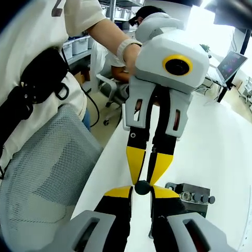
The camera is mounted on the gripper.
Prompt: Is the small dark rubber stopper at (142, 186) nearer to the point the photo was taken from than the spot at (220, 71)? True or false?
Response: True

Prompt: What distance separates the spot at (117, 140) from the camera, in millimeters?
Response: About 315 mm

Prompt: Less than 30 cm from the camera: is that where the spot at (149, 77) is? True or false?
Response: True

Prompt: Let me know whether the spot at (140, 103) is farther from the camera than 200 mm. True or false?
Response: False

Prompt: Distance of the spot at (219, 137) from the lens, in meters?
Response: About 0.317 m

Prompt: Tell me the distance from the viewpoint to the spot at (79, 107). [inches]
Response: About 10.2 in

